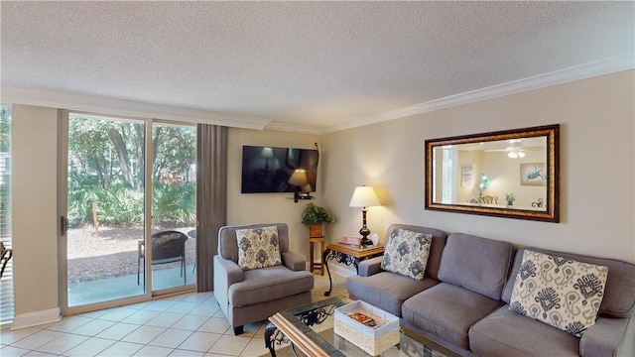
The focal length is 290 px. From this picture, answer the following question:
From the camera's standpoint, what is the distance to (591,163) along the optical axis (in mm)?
2252

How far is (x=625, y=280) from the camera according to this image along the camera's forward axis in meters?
1.98

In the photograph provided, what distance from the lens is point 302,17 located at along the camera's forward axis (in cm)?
157

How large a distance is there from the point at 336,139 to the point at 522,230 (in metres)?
2.81

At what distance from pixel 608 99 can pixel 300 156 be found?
3.42 metres

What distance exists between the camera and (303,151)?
4.57 meters

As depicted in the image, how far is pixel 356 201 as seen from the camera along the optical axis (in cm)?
374

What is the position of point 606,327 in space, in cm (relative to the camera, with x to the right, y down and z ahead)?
(179, 92, 181)

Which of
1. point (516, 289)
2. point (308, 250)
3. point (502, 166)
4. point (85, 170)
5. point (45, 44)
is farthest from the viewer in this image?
point (308, 250)

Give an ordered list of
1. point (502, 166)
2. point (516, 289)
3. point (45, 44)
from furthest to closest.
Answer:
point (502, 166)
point (516, 289)
point (45, 44)

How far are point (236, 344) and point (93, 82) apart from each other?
2.68m

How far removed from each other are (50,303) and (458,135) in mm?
4591

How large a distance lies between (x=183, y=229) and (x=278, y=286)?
1673 mm

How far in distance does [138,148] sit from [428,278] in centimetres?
364

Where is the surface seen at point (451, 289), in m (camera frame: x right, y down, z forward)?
(1.22, 1.01, 2.65)

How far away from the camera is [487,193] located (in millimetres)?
2854

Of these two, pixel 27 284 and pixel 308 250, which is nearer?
pixel 27 284

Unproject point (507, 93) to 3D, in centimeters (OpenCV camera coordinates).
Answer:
(176, -79, 271)

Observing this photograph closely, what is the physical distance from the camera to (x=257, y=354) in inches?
95.8

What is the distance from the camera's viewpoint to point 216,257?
341cm

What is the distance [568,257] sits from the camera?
7.38 feet

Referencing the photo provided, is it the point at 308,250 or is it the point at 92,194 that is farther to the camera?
the point at 308,250
